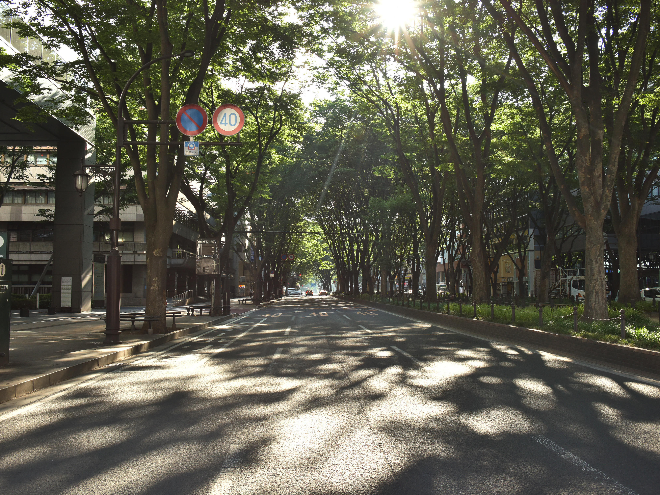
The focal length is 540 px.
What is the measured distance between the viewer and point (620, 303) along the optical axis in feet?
60.2

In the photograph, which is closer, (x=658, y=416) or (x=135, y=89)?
(x=658, y=416)

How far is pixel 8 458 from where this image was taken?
15.5ft

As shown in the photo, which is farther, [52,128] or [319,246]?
[319,246]

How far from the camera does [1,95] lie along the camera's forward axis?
20.8 metres

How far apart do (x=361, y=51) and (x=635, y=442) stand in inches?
725

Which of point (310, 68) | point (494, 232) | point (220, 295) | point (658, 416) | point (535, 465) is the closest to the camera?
point (535, 465)

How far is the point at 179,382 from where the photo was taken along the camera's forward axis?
8.37m

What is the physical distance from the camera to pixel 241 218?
42.9 meters

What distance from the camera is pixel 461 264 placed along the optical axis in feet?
136

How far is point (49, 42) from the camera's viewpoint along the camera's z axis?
1566cm

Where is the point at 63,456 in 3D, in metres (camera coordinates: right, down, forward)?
(-2.37, 1.86, 4.75)

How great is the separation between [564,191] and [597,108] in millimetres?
2418

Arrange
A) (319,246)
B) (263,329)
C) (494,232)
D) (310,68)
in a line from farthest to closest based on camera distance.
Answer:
(319,246) → (494,232) → (310,68) → (263,329)

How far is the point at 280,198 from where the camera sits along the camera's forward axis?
39.7 metres

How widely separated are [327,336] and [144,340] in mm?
5050

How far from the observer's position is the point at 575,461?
15.3 feet

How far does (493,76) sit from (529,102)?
452 cm

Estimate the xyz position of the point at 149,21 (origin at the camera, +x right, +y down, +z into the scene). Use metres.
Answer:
(-5.12, -6.43, 15.18)

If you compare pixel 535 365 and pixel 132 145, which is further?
pixel 132 145

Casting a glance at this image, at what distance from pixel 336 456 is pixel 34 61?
16.5 meters

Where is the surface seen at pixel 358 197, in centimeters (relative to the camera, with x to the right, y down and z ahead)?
(212, -374, 4049)

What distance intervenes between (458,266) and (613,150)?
32171 millimetres
